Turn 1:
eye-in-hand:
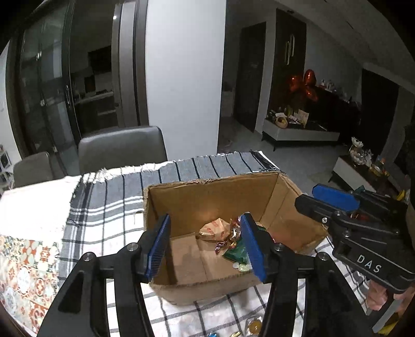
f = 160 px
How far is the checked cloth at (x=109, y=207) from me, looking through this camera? In this image, the depth of the checked cloth at (x=109, y=207) is roughly 0.368 m.
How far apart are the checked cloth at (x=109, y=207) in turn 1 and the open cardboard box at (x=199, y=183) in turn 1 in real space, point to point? In the real scene, the checked cloth at (x=109, y=207) in turn 1 and the open cardboard box at (x=199, y=183) in turn 1 are separated by 0.294 m, point to point.
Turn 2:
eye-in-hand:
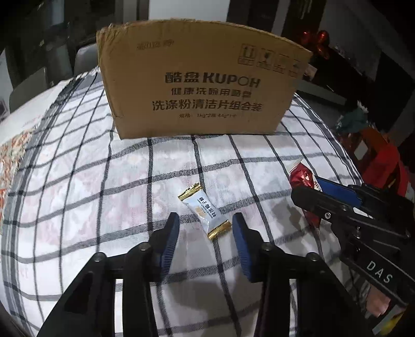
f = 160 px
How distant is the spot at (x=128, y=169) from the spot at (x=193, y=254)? The estimated distance from the spot at (x=128, y=169) to the spot at (x=193, y=254) is 0.120 m.
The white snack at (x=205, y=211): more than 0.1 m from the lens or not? Yes.
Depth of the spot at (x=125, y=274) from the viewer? Along the camera's viewing axis, the spot at (x=125, y=274) is 0.054 m out.
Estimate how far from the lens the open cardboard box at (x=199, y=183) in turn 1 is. The estimated depth of the open cardboard box at (x=199, y=183) in turn 1 from the camera is 0.234 m.
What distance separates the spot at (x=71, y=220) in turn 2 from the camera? The scene depth at the spot at (x=71, y=220) in turn 2 is 0.128 m.
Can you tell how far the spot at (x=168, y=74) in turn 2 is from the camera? The range from the camera to the spot at (x=168, y=74) in turn 2 is 0.129 m.
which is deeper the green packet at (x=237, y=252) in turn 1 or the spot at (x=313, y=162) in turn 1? In terms of distance to the camera, between the green packet at (x=237, y=252) in turn 1 and the spot at (x=313, y=162) in turn 1 the larger belongs to the spot at (x=313, y=162) in turn 1.
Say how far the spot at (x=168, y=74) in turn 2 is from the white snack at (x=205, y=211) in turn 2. Measured in 3D, the distance from the spot at (x=168, y=74) in turn 2 to the white snack at (x=205, y=211) in turn 2 is 0.137 m.
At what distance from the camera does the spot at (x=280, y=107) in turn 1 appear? The range from the camera to the spot at (x=280, y=107) in turn 1 is 2.154 m.
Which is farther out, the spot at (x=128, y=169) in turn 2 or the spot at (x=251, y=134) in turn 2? From the camera's viewpoint, the farther of the spot at (x=128, y=169) in turn 2 and the spot at (x=251, y=134) in turn 2 is the spot at (x=251, y=134) in turn 2.
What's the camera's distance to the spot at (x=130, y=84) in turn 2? The camera's distance to the spot at (x=130, y=84) in turn 2 comes out to 0.126 m.
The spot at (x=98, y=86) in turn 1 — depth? The range from the camera to the spot at (x=98, y=86) in turn 1 is 2.392 m.
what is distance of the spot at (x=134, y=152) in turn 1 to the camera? Relative to the camera, the spot at (x=134, y=152) in turn 1 sits at a depth of 0.543 m.
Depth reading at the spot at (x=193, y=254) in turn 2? The spot at (x=193, y=254) in turn 2 has a depth from the camera of 0.133 m.
